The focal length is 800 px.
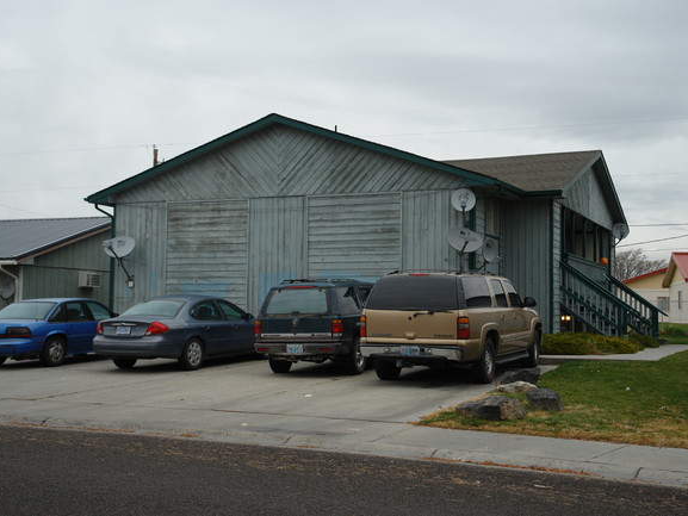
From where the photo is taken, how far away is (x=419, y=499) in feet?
21.1

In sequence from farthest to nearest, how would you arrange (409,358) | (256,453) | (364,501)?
(409,358) → (256,453) → (364,501)

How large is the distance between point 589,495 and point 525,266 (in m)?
15.8

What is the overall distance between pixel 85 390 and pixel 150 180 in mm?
10929

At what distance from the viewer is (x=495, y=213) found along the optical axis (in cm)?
2181

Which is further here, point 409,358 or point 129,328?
point 129,328

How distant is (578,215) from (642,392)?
13.8 metres

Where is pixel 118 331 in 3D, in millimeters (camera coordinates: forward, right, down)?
(16218, -4546, 1491)

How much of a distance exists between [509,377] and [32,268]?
19.1 meters

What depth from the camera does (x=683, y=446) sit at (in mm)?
8545

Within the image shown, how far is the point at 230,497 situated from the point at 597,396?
7.25 metres

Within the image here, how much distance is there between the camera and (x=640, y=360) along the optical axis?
55.0ft

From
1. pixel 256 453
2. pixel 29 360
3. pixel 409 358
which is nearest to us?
pixel 256 453

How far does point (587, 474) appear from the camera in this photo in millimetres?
7548

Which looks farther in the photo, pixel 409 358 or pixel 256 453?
pixel 409 358

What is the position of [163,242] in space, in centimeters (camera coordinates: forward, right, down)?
(2326, -521, -45)

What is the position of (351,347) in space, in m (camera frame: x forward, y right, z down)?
(15.14, 0.13, 1.68)

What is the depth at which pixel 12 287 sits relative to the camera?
26.5 m

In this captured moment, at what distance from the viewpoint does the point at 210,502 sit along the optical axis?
626 cm

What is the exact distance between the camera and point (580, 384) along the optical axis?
526 inches

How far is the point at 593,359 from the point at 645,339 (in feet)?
20.0

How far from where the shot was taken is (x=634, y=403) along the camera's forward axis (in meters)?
11.3

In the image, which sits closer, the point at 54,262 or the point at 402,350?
the point at 402,350
